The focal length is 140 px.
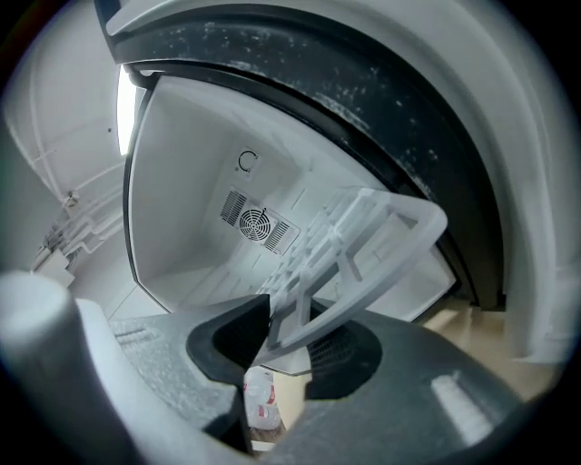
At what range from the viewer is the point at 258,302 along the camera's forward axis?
0.092m

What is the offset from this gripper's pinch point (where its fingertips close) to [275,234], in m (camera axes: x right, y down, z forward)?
(-0.027, -0.040, 0.233)

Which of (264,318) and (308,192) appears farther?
(308,192)

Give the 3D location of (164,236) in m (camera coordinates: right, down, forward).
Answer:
(-0.258, 0.014, 0.226)

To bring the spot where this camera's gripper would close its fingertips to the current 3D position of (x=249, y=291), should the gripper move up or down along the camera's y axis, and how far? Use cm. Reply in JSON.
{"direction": "down", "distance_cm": 12.5}

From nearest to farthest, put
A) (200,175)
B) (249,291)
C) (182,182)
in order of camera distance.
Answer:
(182,182) → (200,175) → (249,291)

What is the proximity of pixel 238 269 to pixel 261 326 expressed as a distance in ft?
1.085

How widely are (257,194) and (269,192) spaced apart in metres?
0.029

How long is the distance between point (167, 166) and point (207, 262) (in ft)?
0.927

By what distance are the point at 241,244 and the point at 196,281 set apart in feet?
0.496

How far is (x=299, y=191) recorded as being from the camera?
29.4cm

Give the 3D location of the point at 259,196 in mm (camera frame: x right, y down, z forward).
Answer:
(-70, -77, 310)

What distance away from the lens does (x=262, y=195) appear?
308 mm

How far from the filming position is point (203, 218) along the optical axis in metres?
0.346

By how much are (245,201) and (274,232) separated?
0.105 metres

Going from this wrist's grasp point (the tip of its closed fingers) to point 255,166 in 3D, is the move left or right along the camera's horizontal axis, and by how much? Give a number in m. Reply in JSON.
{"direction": "left", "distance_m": 0.068}

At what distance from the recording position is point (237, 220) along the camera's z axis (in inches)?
13.35

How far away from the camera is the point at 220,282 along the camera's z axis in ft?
1.104

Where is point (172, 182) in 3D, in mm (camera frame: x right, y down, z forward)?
(-197, -80, 182)

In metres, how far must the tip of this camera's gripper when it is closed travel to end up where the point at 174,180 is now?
0.246

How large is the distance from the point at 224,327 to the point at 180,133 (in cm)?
23.9

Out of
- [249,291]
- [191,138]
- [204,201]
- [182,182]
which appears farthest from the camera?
[249,291]

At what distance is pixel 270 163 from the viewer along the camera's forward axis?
10.96 inches

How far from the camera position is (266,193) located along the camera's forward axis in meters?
0.305

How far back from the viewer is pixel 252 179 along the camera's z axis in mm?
296

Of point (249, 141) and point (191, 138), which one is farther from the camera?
point (249, 141)
